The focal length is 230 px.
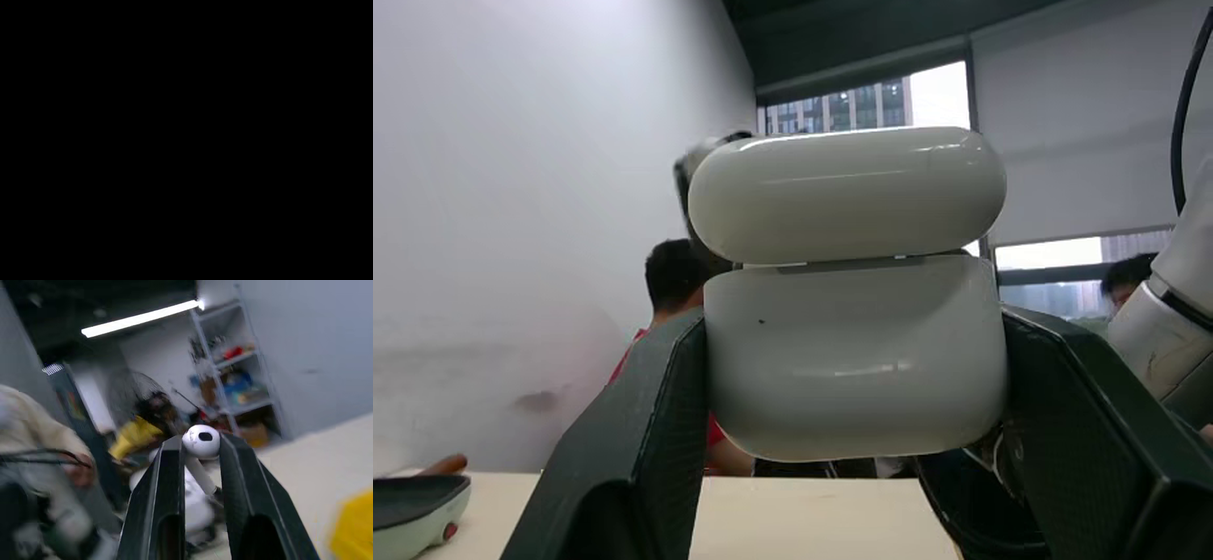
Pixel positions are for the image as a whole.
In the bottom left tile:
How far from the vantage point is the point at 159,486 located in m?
0.07

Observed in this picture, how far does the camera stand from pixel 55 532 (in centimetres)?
29.5

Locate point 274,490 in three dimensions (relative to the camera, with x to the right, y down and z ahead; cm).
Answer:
(2.6, 2.1, 6.6)

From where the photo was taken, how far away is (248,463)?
0.236 ft

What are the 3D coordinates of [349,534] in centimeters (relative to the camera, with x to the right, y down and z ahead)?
(20.9, 14.5, 28.5)

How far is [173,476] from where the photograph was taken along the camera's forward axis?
0.07 metres

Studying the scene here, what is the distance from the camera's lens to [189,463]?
117 mm

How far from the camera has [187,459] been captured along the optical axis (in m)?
0.11

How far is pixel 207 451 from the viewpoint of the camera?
96 millimetres

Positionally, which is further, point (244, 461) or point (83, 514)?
point (83, 514)

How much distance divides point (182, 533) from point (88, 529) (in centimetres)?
32.8

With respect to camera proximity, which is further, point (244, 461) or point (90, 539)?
point (90, 539)

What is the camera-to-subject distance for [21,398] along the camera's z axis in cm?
84.3

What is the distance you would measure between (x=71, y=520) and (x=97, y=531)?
5.0cm

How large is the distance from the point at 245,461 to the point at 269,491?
12 millimetres

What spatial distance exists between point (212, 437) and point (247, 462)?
0.03 m

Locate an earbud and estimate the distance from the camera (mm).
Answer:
(201,443), 96 mm
